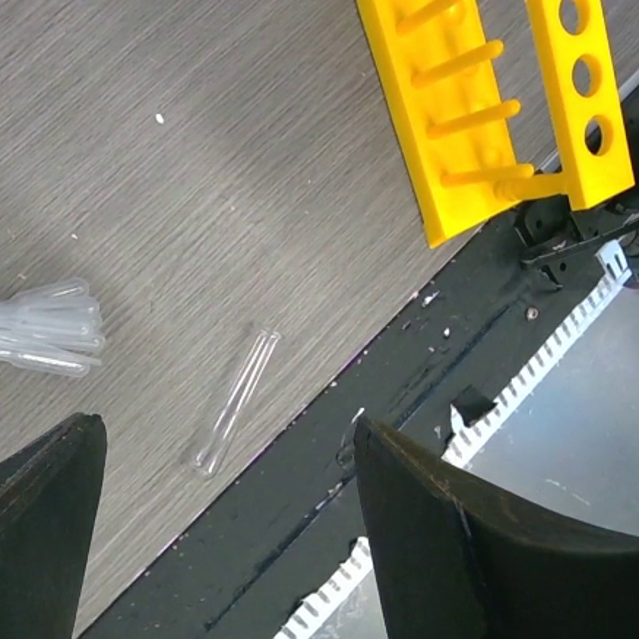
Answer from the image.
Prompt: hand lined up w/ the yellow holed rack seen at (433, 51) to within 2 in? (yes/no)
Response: No.

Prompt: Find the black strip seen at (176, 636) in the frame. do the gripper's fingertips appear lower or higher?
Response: In the frame, the gripper's fingertips appear higher than the black strip seen at (176, 636).

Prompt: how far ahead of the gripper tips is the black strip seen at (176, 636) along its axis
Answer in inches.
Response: 0.5 in or so.

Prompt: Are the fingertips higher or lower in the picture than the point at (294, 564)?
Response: In the picture, the fingertips appear higher than the point at (294, 564).

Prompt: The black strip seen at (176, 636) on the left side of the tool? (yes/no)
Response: Yes.

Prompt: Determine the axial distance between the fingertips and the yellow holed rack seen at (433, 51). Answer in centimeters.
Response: 28.6 cm forward.

